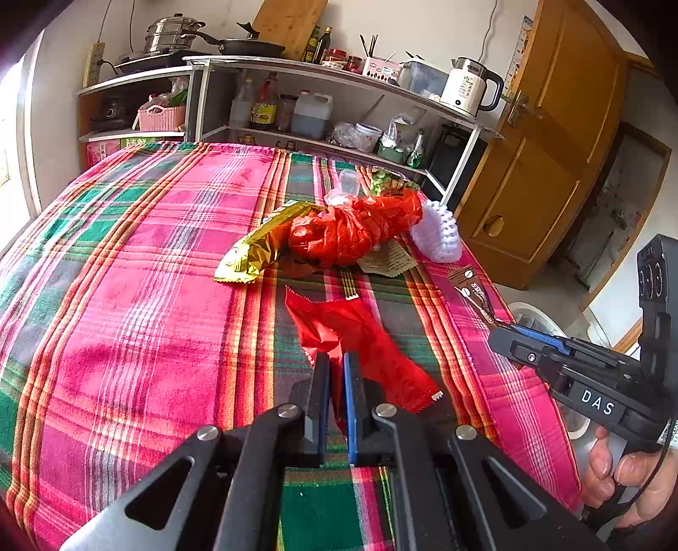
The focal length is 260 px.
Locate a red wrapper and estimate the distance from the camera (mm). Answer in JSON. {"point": [360, 339], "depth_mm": 143}
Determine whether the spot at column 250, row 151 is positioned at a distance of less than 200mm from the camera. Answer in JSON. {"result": false}
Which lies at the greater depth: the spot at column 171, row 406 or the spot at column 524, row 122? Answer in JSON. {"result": "spot at column 524, row 122"}
